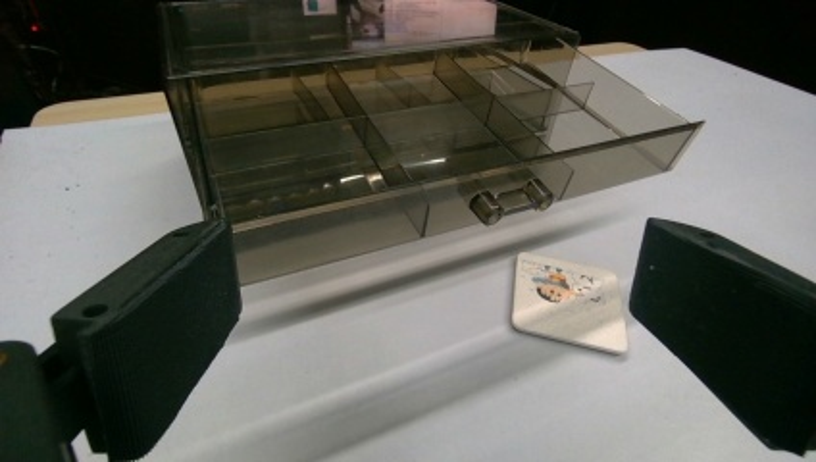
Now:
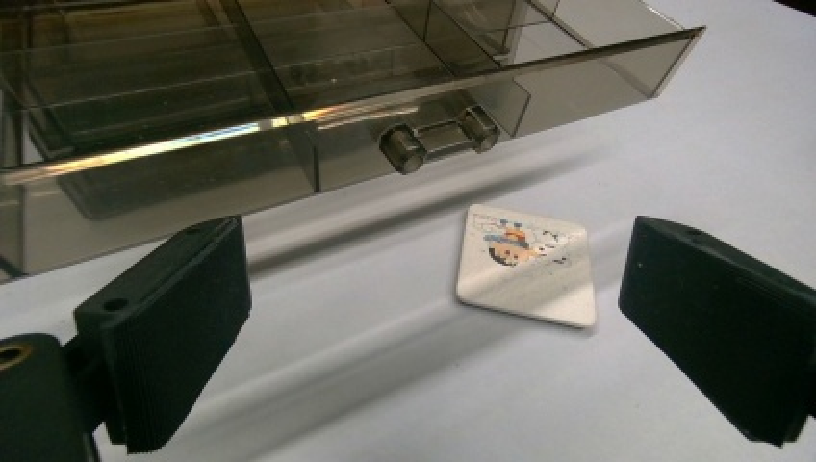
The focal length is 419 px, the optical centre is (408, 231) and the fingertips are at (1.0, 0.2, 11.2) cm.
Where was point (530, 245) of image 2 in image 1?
[570, 286]
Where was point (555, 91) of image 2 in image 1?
[592, 167]
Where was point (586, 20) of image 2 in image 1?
[611, 110]
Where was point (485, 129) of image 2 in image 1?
[543, 195]
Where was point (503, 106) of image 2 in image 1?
[553, 178]
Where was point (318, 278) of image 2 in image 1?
[396, 308]
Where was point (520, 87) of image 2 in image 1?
[567, 165]
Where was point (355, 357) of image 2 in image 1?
[430, 369]
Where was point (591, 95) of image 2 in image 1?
[619, 169]
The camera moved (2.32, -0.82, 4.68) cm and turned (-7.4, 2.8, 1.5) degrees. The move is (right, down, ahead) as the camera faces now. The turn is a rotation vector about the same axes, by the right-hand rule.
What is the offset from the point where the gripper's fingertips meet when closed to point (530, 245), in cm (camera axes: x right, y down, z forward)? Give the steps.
Same point in image 1: (570, 286)
Lens distortion: small
Corrected for the turn = (570, 286) rotated by (7.4, -2.8, -1.5) degrees = (546, 227)
Disparity in y = 227 - 245 = -18 px
Pixels from centre = 227 - 231 = -4 px
Depth = (focal length * move down - pixels from centre * move ahead) / disparity = (419 * (-0.82) - (-4) * 4.68) / (-18) = (-343.58 - (-18.72)) / (-18) = -324.86 / (-18) = 18.0 cm
Right of the camera = (x - centre x) * depth / focal length = (530 - 408) * 18.0 / 419 = 5.2 cm
Down from the camera = (y - centre y) * depth / focal length = (245 - 231) * 18.0 / 419 = 0.6 cm
From the fingertips = (right, down, depth) - fingertips = (5.2, 0.6, 18.0) - (1.0, 0.2, 11.2) = (4.2, 0.4, 6.8) cm
Between the fingers? no
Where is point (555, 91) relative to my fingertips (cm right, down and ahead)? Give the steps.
Same point in image 1: (592, 167)
Lens distortion: small
Corrected for the turn = (592, 167) rotated by (7.4, -2.8, -1.5) degrees = (571, 107)
Disparity in x = 571 - 555 = 16 px
Pixels from centre = 571 - 408 = 163 px
Depth = (focal length * move right - pixels from centre * move ahead) / disparity = (419 * 2.32 - 163 * 4.68) / 16 = (972.08 - 762.84) / 16 = 209.24 / 16 = 13.1 cm
Right of the camera = (x - centre x) * depth / focal length = (555 - 408) * 13.1 / 419 = 4.6 cm
Down from the camera = (y - centre y) * depth / focal length = (91 - 231) * 13.1 / 419 = -4.4 cm
From the fingertips = (right, down, depth) - fingertips = (4.6, -4.4, 13.1) - (1.0, 0.2, 11.2) = (3.6, -4.6, 1.9) cm
Between the fingers? no
